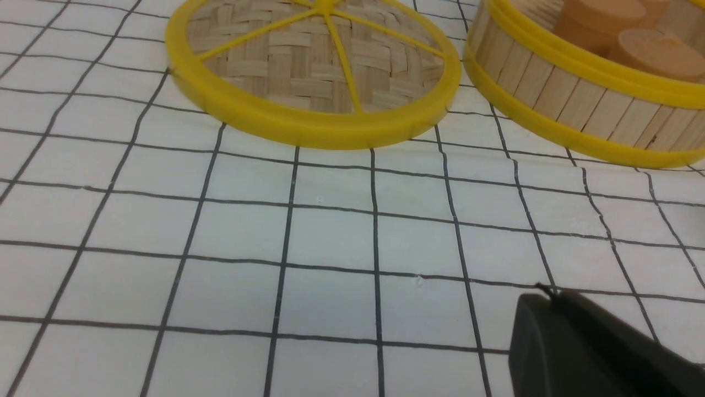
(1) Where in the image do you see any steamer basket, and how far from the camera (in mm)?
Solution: [578, 104], 347 millimeters
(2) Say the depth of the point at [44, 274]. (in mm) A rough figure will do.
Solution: It's roughly 227 millimeters from the lens.
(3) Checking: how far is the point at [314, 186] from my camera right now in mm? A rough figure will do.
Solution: Close to 294 millimeters.
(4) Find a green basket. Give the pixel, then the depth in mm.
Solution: I can't tell, because I don't see any green basket.
